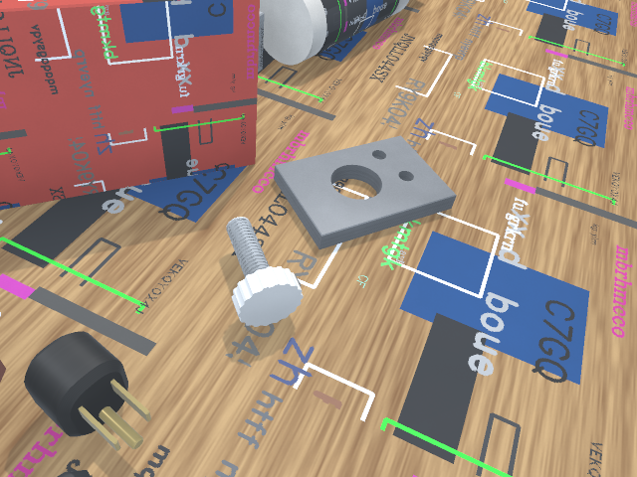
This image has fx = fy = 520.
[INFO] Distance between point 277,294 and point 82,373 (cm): 7.8
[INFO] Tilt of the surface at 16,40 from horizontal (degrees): 90
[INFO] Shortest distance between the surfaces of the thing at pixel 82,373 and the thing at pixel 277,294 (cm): 4.8
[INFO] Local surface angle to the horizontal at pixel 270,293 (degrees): 90
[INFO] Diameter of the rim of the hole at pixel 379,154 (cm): 0.8
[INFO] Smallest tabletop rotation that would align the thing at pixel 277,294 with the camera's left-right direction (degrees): 68
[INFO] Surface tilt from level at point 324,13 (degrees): 63
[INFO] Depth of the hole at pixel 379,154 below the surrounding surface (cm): 0.5
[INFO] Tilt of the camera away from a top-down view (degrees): 43
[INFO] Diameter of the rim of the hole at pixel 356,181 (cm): 2.8
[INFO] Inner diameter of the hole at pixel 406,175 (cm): 0.9
